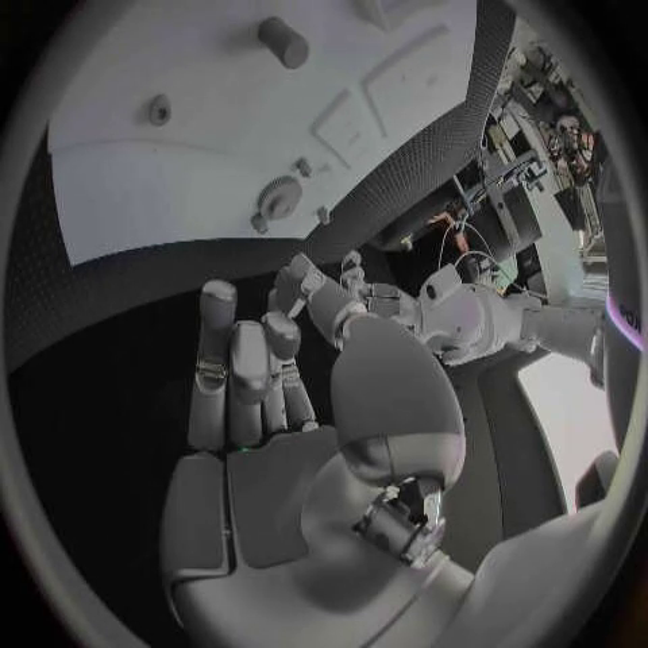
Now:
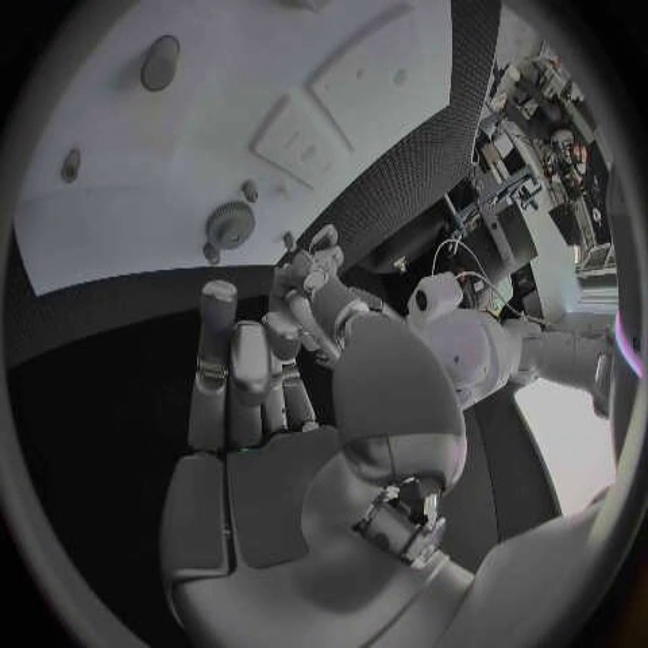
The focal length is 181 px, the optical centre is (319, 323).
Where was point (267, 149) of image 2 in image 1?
[325, 132]
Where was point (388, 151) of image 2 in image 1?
[411, 138]
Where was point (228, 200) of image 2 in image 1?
[283, 175]
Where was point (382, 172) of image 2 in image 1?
[404, 156]
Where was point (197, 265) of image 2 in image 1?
[242, 236]
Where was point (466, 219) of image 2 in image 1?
[473, 198]
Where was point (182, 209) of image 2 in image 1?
[243, 179]
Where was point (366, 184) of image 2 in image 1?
[390, 166]
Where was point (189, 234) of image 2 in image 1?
[243, 204]
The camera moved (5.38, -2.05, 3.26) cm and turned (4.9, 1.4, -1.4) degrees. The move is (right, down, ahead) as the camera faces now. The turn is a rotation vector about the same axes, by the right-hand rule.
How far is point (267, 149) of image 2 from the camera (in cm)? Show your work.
In image 1: (325, 132)
Lens distortion: too large to triangulate
Depth ≈ 13.2 cm
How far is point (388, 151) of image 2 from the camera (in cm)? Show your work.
In image 1: (411, 138)
Lens distortion: too large to triangulate
Depth ≈ 21.5 cm
